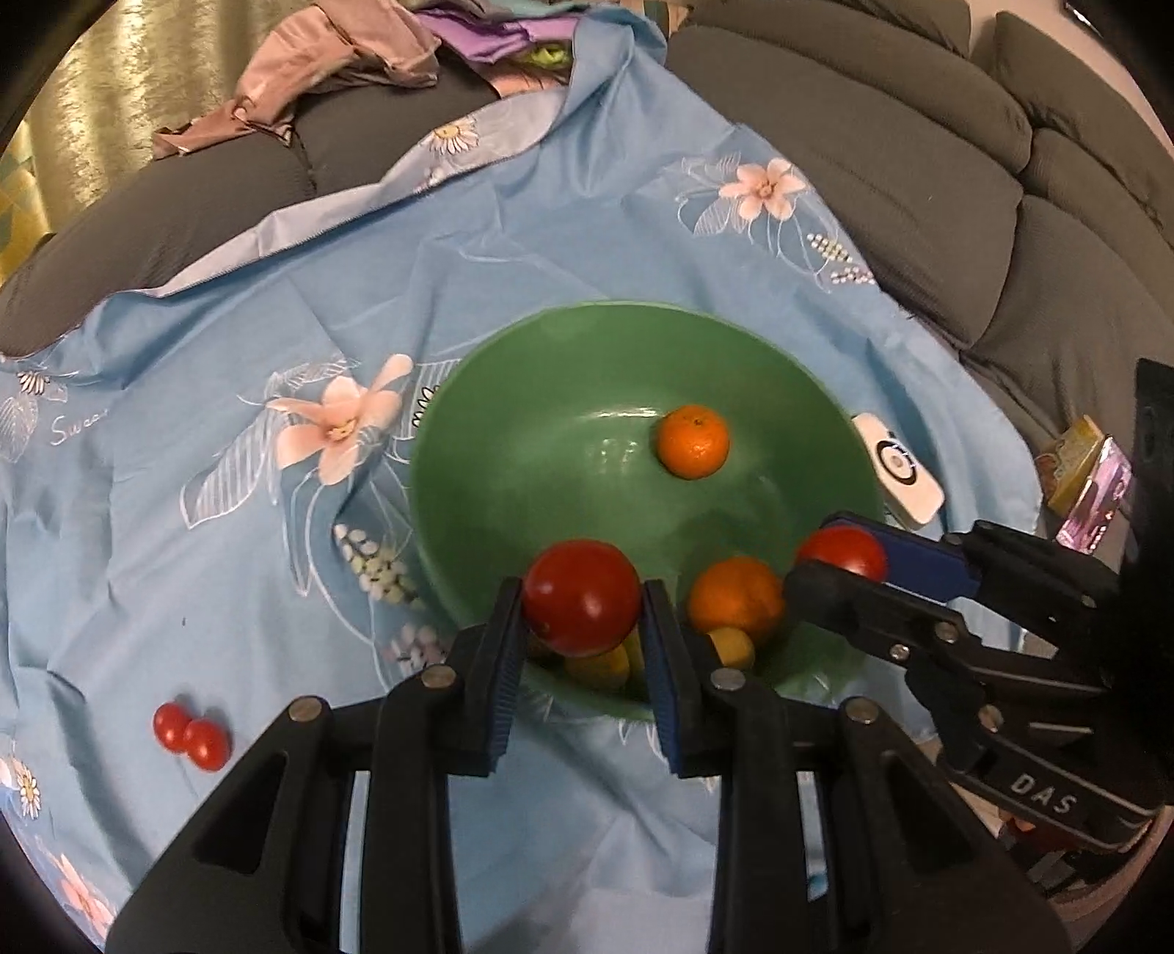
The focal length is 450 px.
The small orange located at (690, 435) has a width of 4.1 cm.
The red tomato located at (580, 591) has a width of 2.9 cm.
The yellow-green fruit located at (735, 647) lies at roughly 16.4 cm from the camera.
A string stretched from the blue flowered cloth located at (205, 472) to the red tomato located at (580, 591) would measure 25.8 cm.
